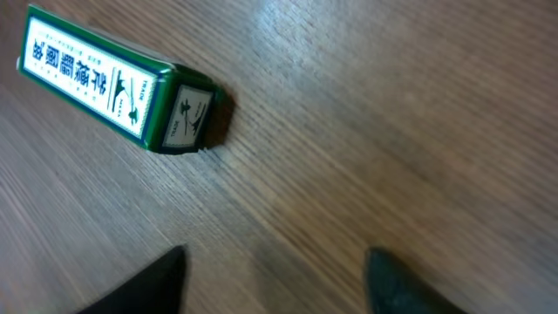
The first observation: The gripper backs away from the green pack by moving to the right.
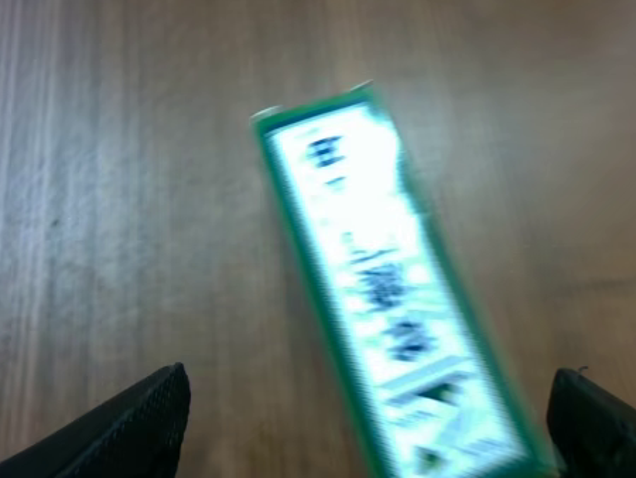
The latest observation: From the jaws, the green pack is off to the right as seen in the photo.
